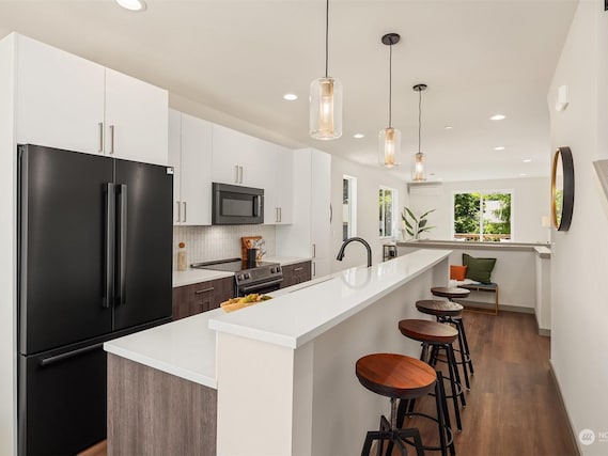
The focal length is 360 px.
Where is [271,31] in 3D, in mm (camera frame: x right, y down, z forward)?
(-205, -1275, 2354)

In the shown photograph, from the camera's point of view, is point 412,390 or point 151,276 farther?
point 151,276

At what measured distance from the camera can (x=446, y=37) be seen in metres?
2.38

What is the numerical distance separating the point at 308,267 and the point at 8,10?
3.49 meters

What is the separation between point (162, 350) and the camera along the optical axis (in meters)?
1.42

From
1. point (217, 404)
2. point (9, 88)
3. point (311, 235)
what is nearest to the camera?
point (217, 404)

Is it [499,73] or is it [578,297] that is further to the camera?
[499,73]

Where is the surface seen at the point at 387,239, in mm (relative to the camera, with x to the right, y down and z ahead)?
(2135, 299, 9165)

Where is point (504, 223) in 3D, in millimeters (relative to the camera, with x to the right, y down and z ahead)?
(5763, -124, 10172)

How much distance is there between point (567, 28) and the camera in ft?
7.34

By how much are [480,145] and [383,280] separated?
16.1 feet

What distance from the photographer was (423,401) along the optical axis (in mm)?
2641

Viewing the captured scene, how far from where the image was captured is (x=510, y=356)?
3.53 metres

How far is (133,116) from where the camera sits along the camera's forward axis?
2499 mm

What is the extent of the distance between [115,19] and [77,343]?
6.36ft

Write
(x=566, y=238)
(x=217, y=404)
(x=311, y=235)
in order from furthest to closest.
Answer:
(x=311, y=235)
(x=566, y=238)
(x=217, y=404)

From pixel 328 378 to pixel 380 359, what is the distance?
0.25 m

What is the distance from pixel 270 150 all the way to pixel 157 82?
1467 millimetres

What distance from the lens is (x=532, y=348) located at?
373 centimetres

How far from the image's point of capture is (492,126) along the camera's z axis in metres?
4.63

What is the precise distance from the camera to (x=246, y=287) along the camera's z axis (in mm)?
3360

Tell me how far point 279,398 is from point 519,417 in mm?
2222

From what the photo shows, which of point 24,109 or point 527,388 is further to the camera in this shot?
point 527,388
